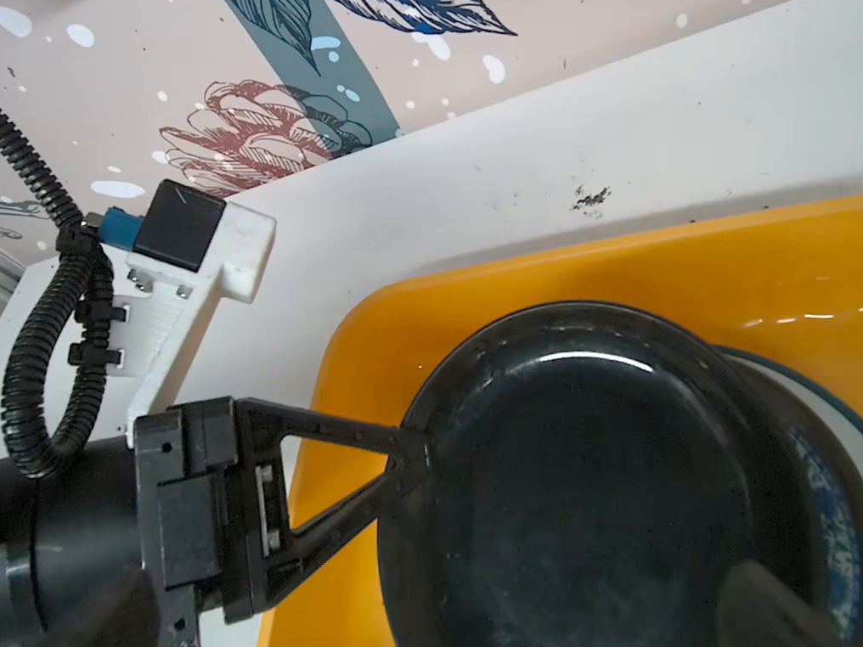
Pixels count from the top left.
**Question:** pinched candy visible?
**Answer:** Nope

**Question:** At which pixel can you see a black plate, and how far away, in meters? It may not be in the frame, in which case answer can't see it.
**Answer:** (580,514), 0.21 metres

